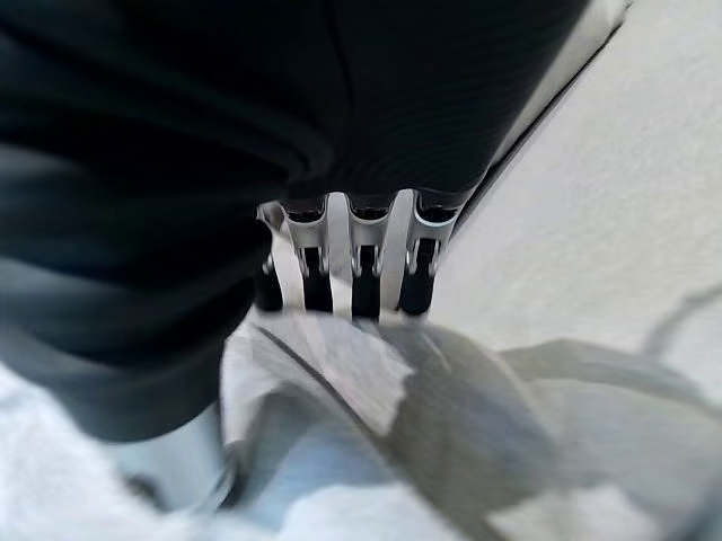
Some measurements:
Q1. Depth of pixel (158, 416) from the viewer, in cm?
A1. 7.2 centimetres

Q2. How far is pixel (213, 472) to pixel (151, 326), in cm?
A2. 6.0 centimetres

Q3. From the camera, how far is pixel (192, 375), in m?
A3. 0.073 metres

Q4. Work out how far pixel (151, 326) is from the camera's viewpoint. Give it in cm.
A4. 6.1 centimetres

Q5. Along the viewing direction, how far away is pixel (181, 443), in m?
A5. 0.082 metres

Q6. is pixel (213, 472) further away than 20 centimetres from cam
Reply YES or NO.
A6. NO

